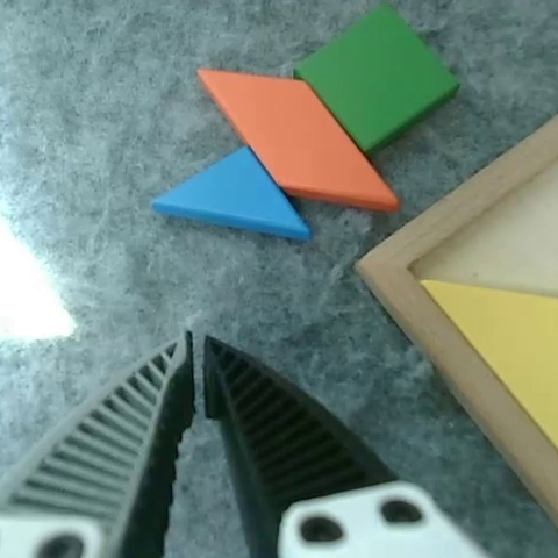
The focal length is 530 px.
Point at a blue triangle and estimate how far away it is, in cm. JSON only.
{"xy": [234, 198], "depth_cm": 13.8}
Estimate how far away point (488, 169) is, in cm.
14.1
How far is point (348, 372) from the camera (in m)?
0.136
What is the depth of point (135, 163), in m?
0.151
